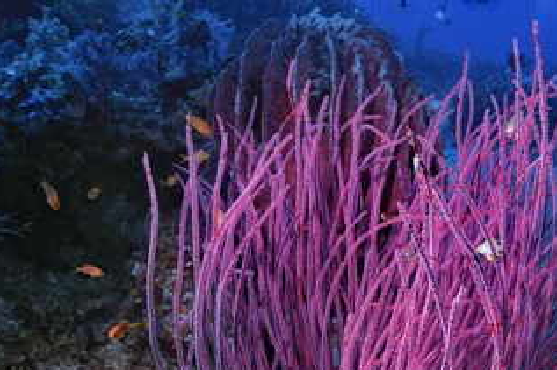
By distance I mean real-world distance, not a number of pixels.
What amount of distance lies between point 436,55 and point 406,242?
18522 mm

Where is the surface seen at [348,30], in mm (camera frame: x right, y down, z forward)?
(475, -1025, 3571)

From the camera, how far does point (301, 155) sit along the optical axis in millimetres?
2349

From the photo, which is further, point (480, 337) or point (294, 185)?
point (294, 185)

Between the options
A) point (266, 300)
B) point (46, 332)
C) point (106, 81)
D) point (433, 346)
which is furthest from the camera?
point (106, 81)

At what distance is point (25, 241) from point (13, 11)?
6.32 metres

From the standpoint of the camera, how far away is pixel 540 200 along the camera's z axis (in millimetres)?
1751

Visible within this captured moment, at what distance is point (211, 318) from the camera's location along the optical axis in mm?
2488

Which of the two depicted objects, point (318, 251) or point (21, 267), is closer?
point (318, 251)

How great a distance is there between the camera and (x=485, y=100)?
10713 millimetres

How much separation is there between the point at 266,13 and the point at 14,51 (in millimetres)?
8128

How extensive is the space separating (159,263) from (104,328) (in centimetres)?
54

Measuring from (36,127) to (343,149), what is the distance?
2198mm

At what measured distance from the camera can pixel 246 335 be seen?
2.29m

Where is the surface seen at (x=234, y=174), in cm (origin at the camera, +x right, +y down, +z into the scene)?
(-19, -5, 255)

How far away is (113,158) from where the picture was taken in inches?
159

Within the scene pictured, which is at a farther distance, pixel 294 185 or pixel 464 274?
pixel 294 185

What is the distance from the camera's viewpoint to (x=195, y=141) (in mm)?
4490

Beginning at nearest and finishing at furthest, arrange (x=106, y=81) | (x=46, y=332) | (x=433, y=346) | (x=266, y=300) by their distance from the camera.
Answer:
(x=433, y=346) < (x=266, y=300) < (x=46, y=332) < (x=106, y=81)

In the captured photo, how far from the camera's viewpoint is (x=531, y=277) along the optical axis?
65.6 inches

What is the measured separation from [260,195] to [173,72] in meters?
2.47

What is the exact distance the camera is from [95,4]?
1078 centimetres

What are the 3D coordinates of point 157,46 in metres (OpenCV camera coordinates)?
(-1.15, -1.35, 5.48)
